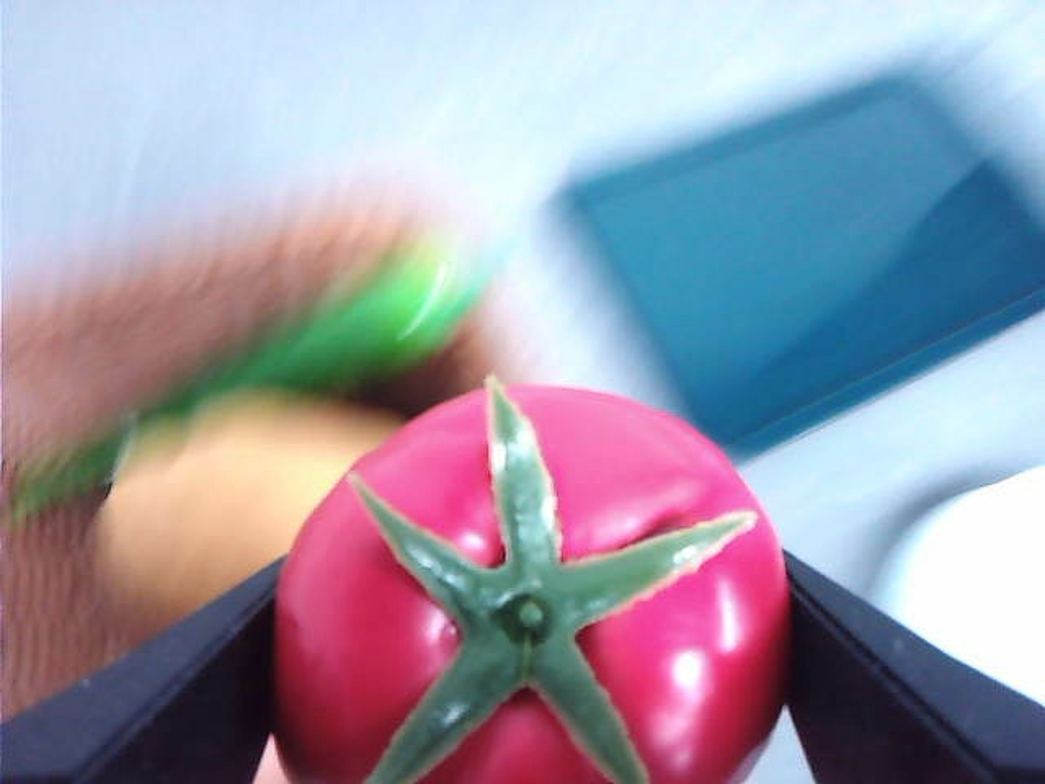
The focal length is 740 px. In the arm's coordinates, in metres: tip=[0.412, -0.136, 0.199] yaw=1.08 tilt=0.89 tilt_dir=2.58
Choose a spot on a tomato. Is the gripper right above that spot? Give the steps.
Tomato: pixel (531, 598)
Where the gripper would land: (540, 571)
Error right in the picture ≈ -0.003 m
Error up in the picture ≈ -0.011 m
Picture right, in the arm's axes = (cos(yaw), sin(yaw)) = (cos(1.08), sin(1.08)) = (0.471, 0.882)
Picture up, in the arm's axes = (-sin(yaw), cos(yaw)) = (-0.882, 0.471)
Move = error right * picture right + error up * picture up = -0.003 * (0.471, 0.882) + (-0.011) * (-0.882, 0.471) = (0.008, -0.008) m
Goal = tip + move = (0.412, -0.136) + (0.008, -0.008) = (0.420, -0.144) m
Length of the move = sqrt(0.008^2 + (-0.008)^2) = 0.011 m
Lined up (within 0.02 m)? 0.011 < 0.02, so yes
